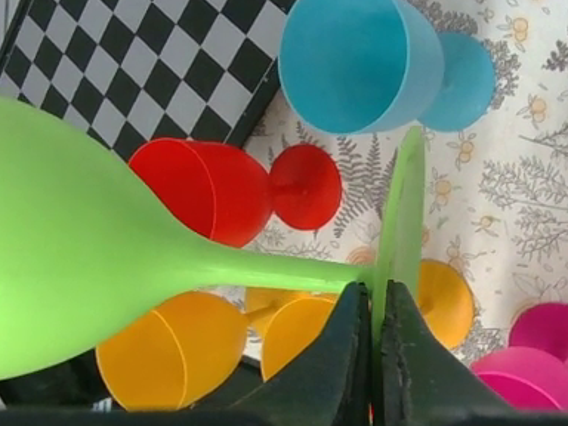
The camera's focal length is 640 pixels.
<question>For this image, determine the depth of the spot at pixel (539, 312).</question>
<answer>About 0.454 meters.</answer>
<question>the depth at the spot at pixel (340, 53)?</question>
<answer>About 0.384 meters.</answer>
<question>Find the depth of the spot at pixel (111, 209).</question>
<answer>About 0.156 meters.</answer>
